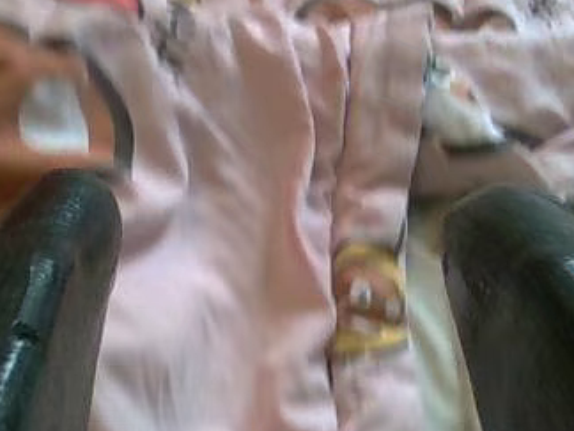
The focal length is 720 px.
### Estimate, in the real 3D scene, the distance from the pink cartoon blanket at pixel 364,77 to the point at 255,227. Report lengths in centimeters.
~11.4cm

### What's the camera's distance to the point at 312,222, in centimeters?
Looks like 37.2cm.

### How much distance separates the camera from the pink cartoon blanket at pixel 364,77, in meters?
Depth: 0.409m.

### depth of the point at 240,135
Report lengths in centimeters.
Its depth is about 37.8cm.

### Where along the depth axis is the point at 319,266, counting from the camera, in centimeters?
Roughly 35.9cm.

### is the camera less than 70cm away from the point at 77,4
yes

